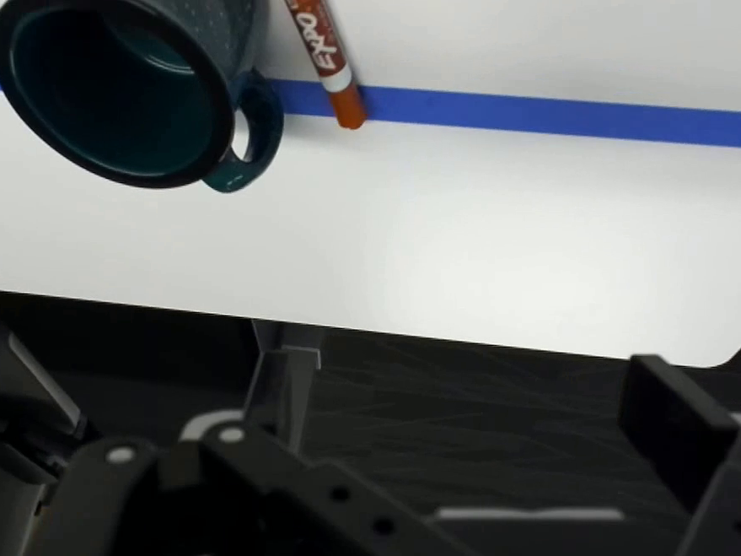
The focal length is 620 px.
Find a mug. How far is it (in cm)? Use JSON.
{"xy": [128, 78], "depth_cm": 31.8}
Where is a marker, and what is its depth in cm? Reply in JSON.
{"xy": [353, 114], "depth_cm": 35.0}
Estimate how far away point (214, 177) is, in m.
0.304
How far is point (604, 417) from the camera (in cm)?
211.9
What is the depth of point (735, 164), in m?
0.349
